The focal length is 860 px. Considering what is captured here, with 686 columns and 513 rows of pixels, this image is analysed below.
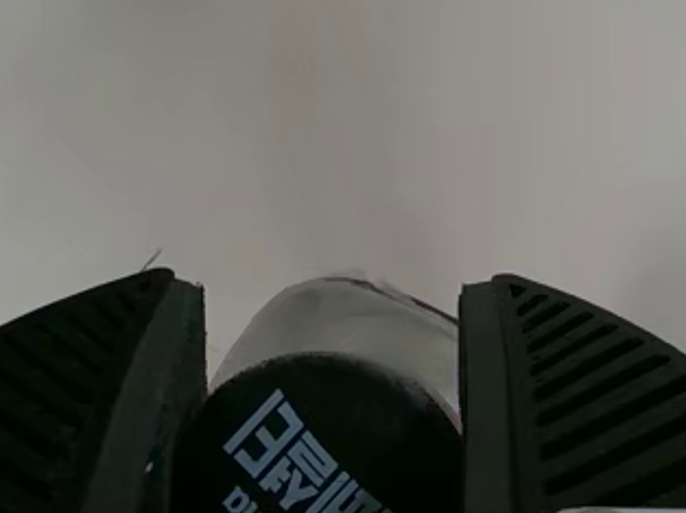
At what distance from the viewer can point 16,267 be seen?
0.357m

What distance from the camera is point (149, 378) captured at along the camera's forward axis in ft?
0.335

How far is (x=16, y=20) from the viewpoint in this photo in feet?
1.268

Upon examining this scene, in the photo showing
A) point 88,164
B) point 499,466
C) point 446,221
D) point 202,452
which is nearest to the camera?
point 499,466

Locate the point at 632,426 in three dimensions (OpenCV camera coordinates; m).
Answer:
(0.031, 0.018, 0.089)

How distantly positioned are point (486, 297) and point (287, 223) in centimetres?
23.2

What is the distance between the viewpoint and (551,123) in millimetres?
342

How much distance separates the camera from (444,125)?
13.69 inches

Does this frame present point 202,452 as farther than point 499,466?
Yes

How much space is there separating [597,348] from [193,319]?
0.054m

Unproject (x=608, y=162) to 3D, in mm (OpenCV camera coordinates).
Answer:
(107, -38, 335)

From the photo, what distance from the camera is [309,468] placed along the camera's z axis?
107mm

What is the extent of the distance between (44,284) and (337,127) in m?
0.135

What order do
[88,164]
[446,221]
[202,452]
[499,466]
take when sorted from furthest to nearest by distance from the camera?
[88,164] > [446,221] > [202,452] > [499,466]

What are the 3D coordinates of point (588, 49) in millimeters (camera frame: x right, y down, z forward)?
(103, -87, 348)

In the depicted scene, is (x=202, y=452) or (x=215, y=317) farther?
(x=215, y=317)

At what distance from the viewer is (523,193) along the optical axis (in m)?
0.336

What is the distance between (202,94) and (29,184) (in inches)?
3.21

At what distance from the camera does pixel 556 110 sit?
0.343 meters

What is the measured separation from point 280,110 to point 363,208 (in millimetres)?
57

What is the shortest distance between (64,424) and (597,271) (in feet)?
0.868

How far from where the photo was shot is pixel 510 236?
333mm

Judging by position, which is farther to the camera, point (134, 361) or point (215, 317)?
point (215, 317)
